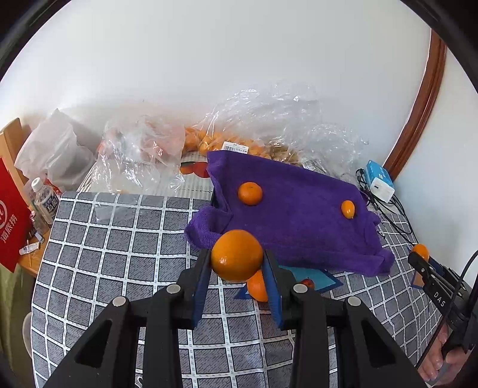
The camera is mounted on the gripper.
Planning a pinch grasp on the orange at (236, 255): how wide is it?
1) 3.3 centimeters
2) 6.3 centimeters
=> 1)
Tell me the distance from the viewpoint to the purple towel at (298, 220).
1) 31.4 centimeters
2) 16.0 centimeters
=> 1)
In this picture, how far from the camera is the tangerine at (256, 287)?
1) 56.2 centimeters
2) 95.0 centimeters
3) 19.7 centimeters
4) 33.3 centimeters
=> 3)
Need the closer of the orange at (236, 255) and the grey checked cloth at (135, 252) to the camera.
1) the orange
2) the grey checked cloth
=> 1)
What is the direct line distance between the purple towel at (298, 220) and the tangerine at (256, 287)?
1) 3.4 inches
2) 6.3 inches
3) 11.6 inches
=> 2)
